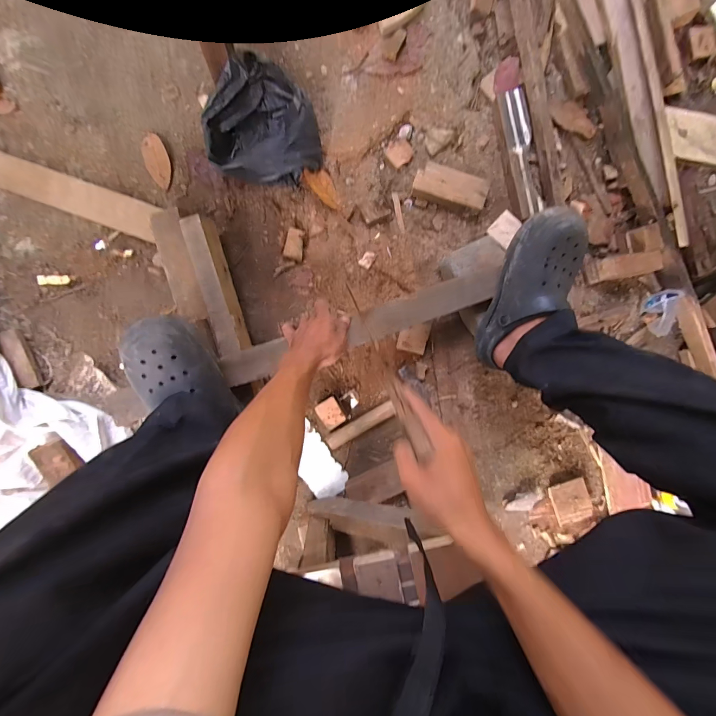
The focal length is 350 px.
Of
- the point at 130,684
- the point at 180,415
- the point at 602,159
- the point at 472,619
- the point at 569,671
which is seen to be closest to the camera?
the point at 130,684

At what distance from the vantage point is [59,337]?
2.162 ft

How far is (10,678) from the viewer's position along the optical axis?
0.15m

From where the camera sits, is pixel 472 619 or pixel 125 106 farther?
pixel 125 106

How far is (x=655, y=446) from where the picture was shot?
15.72 inches

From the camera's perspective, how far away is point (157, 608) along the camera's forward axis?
20.7cm

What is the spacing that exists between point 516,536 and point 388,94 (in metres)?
0.93

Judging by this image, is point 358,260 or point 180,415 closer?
point 180,415

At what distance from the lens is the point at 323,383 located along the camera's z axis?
2.341ft

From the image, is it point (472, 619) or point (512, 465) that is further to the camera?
point (512, 465)

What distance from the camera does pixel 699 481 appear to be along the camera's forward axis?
36.8 cm

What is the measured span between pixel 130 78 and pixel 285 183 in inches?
13.28

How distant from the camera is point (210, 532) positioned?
0.761 ft

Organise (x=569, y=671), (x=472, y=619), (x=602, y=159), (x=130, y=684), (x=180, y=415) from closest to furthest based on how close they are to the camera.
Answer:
(x=130, y=684) < (x=569, y=671) < (x=472, y=619) < (x=180, y=415) < (x=602, y=159)

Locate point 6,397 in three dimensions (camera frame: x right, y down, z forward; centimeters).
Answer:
(-60.7, 6.9, 60.4)

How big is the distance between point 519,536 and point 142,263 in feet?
3.05

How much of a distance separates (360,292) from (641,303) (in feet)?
1.94

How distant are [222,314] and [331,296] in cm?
20.9

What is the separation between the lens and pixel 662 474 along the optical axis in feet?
1.31

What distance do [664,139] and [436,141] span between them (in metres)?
0.43

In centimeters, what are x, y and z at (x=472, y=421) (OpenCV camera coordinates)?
(23.6, 13.2, 72.2)

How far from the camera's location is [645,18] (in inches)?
26.25

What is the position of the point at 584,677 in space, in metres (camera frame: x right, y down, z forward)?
(0.166, 0.234, 0.257)
